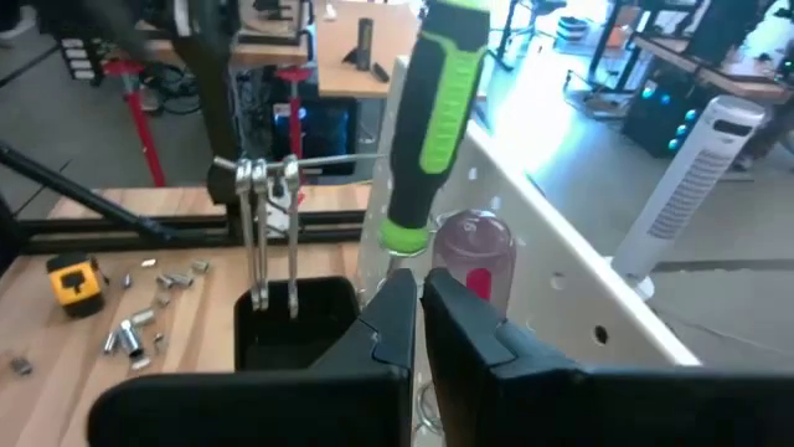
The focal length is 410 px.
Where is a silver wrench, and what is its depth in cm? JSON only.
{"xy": [261, 165], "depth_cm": 23.6}
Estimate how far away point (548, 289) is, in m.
0.154
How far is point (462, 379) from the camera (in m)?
0.070
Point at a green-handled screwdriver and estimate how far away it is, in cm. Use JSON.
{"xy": [444, 66], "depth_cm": 14.8}
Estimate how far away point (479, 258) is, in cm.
14.3
